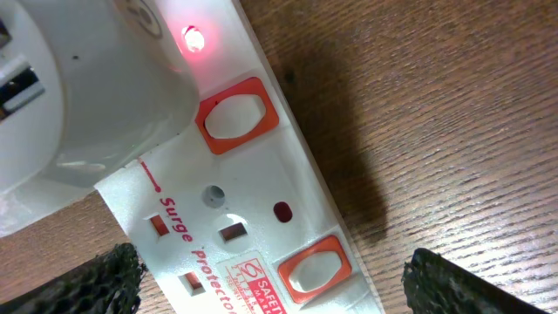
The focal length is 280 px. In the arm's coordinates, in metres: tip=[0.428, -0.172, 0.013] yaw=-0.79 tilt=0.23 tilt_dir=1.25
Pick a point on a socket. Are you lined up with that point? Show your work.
Socket: at (254, 201)
Where the gripper would land: (276, 260)
Offset right in the picture ~ -0.006 m
Offset up in the picture ~ 0.024 m
Picture right, in the arm's axes = (cos(yaw), sin(yaw)) = (cos(-0.79), sin(-0.79)) = (0.704, -0.710)
Picture up, in the arm's axes = (-sin(yaw), cos(yaw)) = (0.710, 0.704)
Move = offset right * picture right + offset up * picture up = -0.006 * (0.704, -0.710) + 0.024 * (0.710, 0.704) = (0.013, 0.021) m
New position = tip + move = (0.428, -0.172) + (0.013, 0.021) = (0.441, -0.151) m
Distance to move = sqrt(0.013**2 + 0.021**2) = 0.025 m
Lined up (within 0.02 m)? 0.025 >= 0.02, so no
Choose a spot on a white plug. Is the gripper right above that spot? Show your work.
White plug: at (86, 96)
Where the gripper would land: (276, 260)
Offset right in the picture ~ -0.029 m
Offset up in the picture ~ 0.055 m
Picture right, in the arm's axes = (cos(yaw), sin(yaw)) = (cos(-0.79), sin(-0.79)) = (0.704, -0.710)
Picture up, in the arm's axes = (-sin(yaw), cos(yaw)) = (0.710, 0.704)
Move = offset right * picture right + offset up * picture up = -0.029 * (0.704, -0.710) + 0.055 * (0.710, 0.704) = (0.019, 0.059) m
New position = tip + move = (0.428, -0.172) + (0.019, 0.059) = (0.447, -0.113) m
Distance to move = sqrt(0.019**2 + 0.059**2) = 0.062 m
Lined up (within 0.02 m)? 0.062 >= 0.02, so no
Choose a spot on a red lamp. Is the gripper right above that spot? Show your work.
Red lamp: at (192, 38)
Where the gripper would land: (276, 260)
Offset right in the picture ~ -0.022 m
Offset up in the picture ~ 0.069 m
Picture right, in the arm's axes = (cos(yaw), sin(yaw)) = (cos(-0.79), sin(-0.79)) = (0.704, -0.710)
Picture up, in the arm's axes = (-sin(yaw), cos(yaw)) = (0.710, 0.704)
Move = offset right * picture right + offset up * picture up = -0.022 * (0.704, -0.710) + 0.069 * (0.710, 0.704) = (0.034, 0.064) m
New position = tip + move = (0.428, -0.172) + (0.034, 0.064) = (0.462, -0.108) m
Distance to move = sqrt(0.034**2 + 0.064**2) = 0.072 m
Lined up (within 0.02 m)? 0.072 >= 0.02, so no
